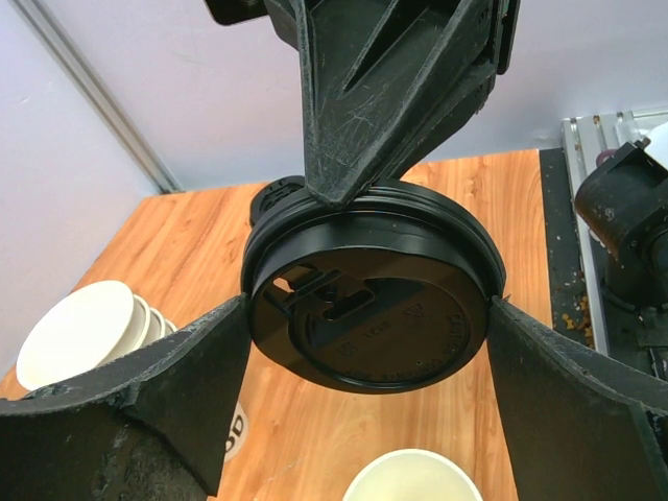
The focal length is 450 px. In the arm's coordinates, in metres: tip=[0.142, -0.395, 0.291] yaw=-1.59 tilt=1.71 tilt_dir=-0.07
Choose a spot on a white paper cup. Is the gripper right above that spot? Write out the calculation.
White paper cup: pixel (410, 475)
Spot straight below the gripper: (370, 307)
Offset right in the picture ≈ -0.032 m, ignoring height (the point only appears right of the landing spot because of the viewpoint)
Offset up in the picture ≈ 0.015 m, ignoring height (the point only appears below the landing spot because of the viewpoint)
Picture right, in the arm's axes = (cos(yaw), sin(yaw)) = (cos(-1.59), sin(-1.59)) = (-0.019, -1.000)
Picture up, in the arm's axes = (-sin(yaw), cos(yaw)) = (1.000, -0.019)
Move = offset right · picture right + offset up · picture up = -0.032 · (-0.019, -1.000) + 0.015 · (1.000, -0.019) = (0.016, 0.032) m
New position = tip + move = (0.142, -0.395) + (0.016, 0.032) = (0.158, -0.363) m
Distance to move = √(0.016² + 0.032²) = 0.036 m
Lined up (within 0.02 m)? 0.036 ≥ 0.02, so no
